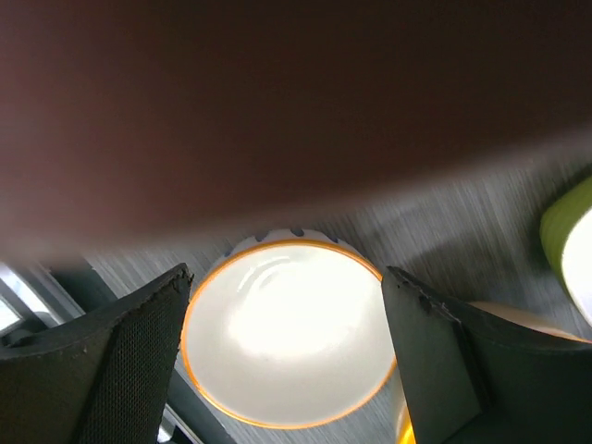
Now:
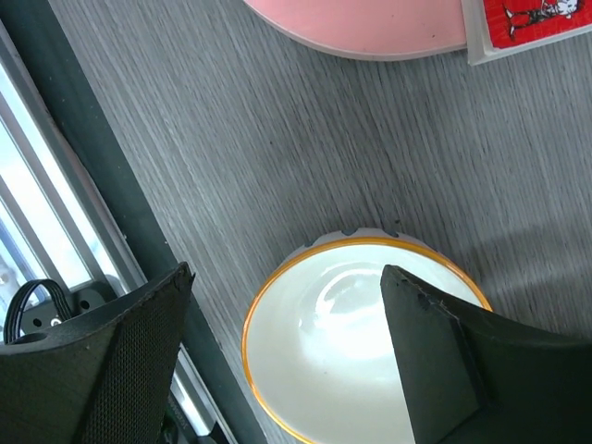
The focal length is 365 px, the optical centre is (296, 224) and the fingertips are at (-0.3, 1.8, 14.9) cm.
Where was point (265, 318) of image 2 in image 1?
[202, 323]
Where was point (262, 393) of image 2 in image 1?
[208, 390]
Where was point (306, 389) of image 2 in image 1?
[251, 378]
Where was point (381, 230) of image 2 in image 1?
[289, 231]
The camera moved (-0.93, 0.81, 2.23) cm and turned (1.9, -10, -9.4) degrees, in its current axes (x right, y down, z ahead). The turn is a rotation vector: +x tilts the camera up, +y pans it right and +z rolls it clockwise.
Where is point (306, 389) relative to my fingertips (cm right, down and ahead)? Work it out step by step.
Same point in image 1: (251, 378)
Lens distortion: small
With the camera's turn undone = (251, 378) rotated by (-1.9, 10, 9.4) degrees = (289, 386)
Shift in x = 289 − 306 = -17 px
Pixels from centre = 289 − 296 = -7 px
Depth = (focal length × move right − pixels from centre × move ahead) ÷ shift = (365 × (-0.93) − (-7) × 2.23) ÷ (-17) = (-339.45 − (-15.61)) ÷ (-17) = -323.84 ÷ (-17) = 19.0 cm
Right of the camera = (x − centre x) × depth ÷ focal length = (306 − 296) × 19.0 ÷ 365 = 0.5 cm
Down from the camera = (y − centre y) × depth ÷ focal length = (389 − 224) × 19.0 ÷ 365 = 8.6 cm
Offset = (right, down, depth) − fingertips = (0.5, 8.6, 19.0) − (-0.3, 1.8, 14.9) = (0.8, 6.8, 4.1) cm
Between the fingers? no
